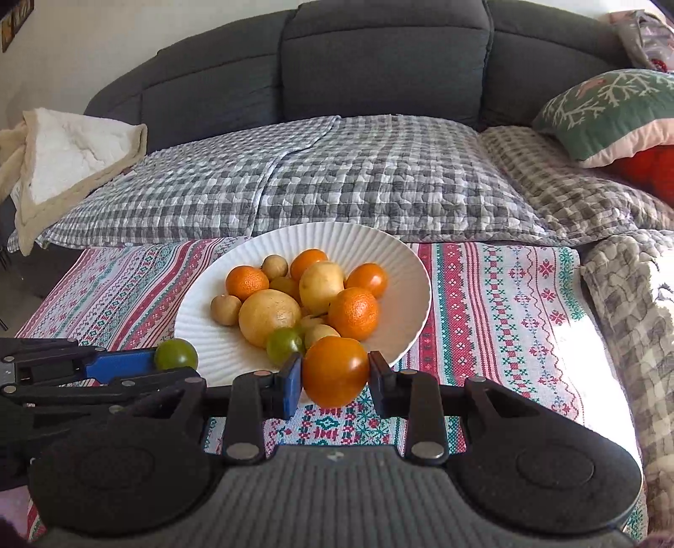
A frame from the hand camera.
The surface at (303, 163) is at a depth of 43.7 centimetres.
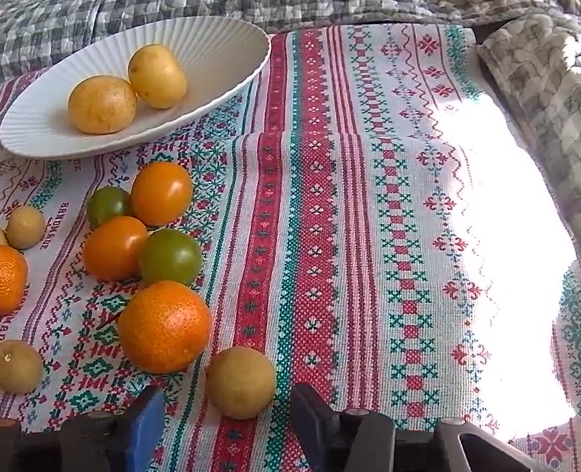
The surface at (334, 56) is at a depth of 33.9 centimetres.
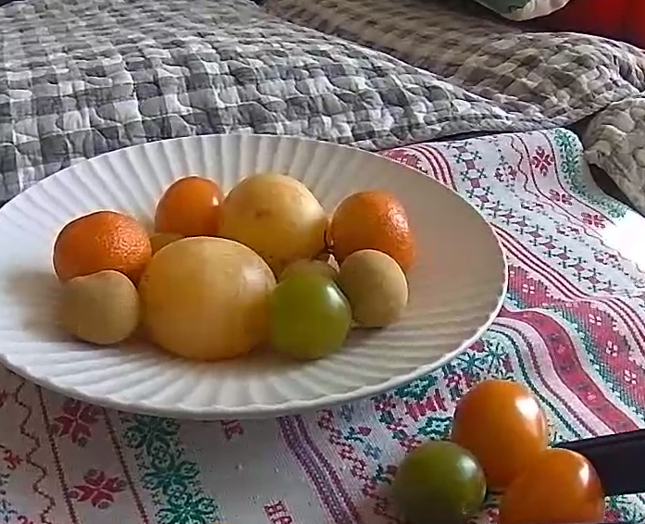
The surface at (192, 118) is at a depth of 39.9 centimetres.
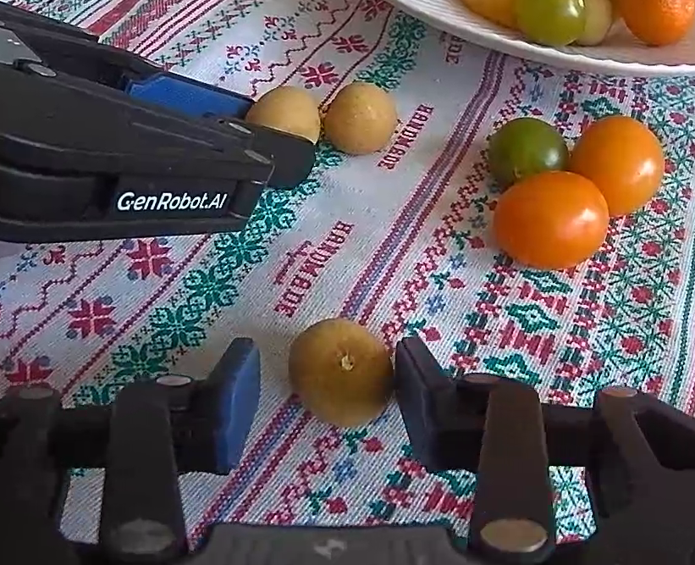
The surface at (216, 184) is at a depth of 12.8 centimetres.
